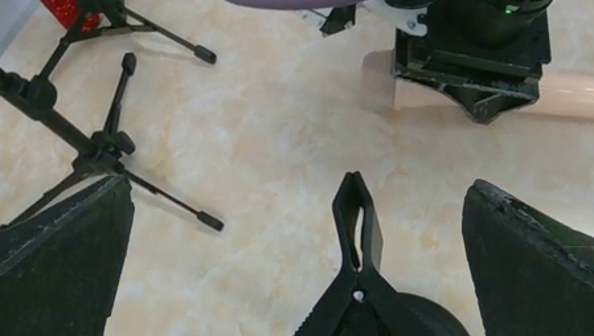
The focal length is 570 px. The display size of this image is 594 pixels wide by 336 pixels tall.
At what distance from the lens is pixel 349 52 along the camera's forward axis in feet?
1.709

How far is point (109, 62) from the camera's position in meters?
0.578

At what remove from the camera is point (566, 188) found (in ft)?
1.412

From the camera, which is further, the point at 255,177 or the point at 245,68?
the point at 245,68

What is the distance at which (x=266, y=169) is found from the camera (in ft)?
1.610

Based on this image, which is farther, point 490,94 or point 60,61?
point 60,61

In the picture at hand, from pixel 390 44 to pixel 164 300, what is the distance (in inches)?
11.66

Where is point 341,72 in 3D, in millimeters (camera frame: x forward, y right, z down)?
(514, 40, -87)

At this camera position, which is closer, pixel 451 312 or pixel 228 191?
pixel 451 312

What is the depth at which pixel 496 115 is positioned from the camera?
44.4cm

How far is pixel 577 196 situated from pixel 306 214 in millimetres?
205

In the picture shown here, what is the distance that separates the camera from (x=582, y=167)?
434 millimetres

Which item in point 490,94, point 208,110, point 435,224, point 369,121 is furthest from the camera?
point 208,110

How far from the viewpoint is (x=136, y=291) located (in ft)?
1.546

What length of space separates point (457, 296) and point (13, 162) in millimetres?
423

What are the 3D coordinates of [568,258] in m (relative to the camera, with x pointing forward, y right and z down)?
(0.094, 0.044, 0.015)

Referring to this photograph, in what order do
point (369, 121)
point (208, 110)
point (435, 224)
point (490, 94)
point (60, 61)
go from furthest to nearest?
point (60, 61)
point (208, 110)
point (369, 121)
point (435, 224)
point (490, 94)

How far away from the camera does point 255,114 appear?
0.514 metres

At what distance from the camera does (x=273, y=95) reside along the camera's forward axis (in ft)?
1.701

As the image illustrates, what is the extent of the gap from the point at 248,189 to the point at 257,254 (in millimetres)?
57

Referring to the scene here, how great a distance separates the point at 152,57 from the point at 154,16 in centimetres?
5.4

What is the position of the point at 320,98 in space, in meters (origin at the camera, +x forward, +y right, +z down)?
(0.507, 0.021, -0.062)

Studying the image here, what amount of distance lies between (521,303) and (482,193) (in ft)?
0.099
